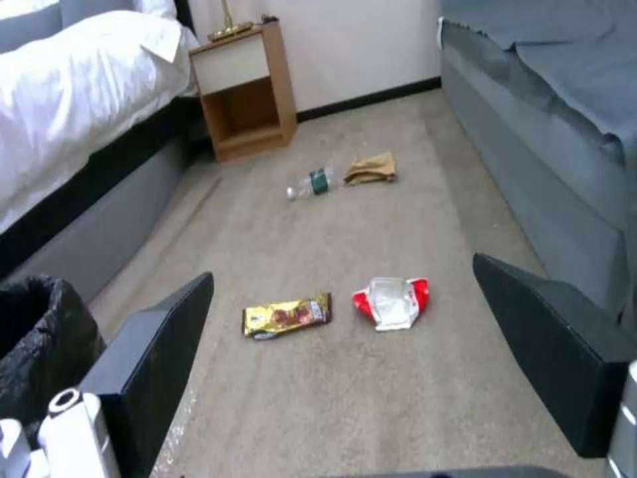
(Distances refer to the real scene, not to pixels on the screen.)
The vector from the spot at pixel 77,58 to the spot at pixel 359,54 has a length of 128 cm.
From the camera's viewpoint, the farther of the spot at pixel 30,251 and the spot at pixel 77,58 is the spot at pixel 77,58.
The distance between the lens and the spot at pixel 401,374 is 58 cm.
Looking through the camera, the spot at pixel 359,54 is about 178 cm away.
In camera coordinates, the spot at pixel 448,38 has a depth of 122 cm.
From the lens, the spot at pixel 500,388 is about 51 cm away.
